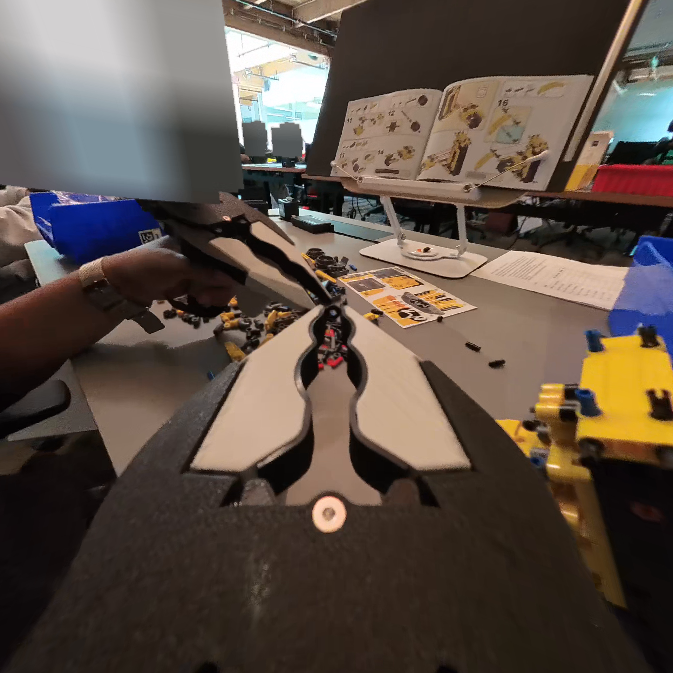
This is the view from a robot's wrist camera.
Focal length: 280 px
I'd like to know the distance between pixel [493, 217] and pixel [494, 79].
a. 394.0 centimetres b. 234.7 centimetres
a

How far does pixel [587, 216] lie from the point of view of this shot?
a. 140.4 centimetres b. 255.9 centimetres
a

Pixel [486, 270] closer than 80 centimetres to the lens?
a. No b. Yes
b

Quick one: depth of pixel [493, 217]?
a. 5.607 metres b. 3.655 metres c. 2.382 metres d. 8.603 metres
b

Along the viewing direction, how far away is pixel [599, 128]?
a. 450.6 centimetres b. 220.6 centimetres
a

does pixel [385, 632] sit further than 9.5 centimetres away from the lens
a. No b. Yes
a

